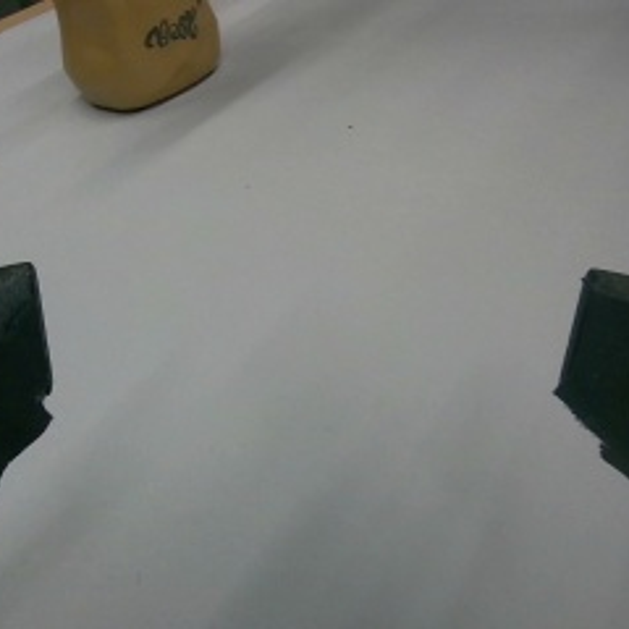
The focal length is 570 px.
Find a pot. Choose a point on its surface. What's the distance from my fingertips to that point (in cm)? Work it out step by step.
Where the fingertips would meet: at (315, 324), depth ≈ 11.2 cm
Pot: at (137, 48), depth ≈ 27.2 cm
Forward = object depth − fingertip depth = 27.2 − 11.2 = 16.0 cm
Right of the fingertips ≈ -7.1 cm
Down from the fingertips ≈ -13.0 cm
Straight-line distance = √(forward² + right² + down²) = √(16.0² + (-7.1)² + (-13.0)²) = 21.8 cm
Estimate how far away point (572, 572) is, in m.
0.122
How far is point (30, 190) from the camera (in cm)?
25.5
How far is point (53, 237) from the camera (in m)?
0.229
